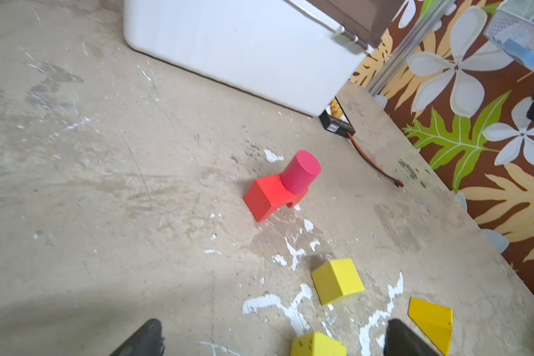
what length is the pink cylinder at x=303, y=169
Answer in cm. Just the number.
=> 4.0
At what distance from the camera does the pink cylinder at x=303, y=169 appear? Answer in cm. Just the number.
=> 22.6
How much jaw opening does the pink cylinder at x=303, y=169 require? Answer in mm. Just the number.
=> 27
